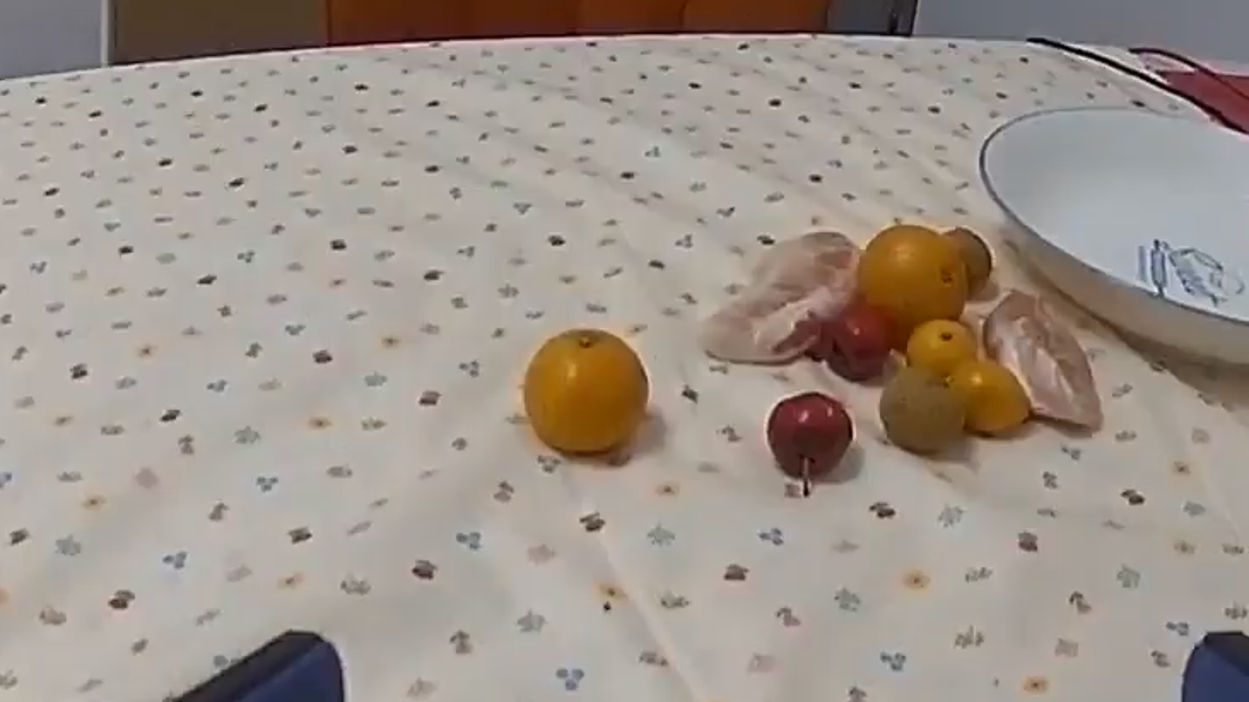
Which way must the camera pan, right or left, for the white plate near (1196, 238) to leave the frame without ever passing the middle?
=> Left
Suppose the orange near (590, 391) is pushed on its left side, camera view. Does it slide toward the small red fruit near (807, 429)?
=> Yes
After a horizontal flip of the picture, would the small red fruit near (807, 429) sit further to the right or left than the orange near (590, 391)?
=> Left
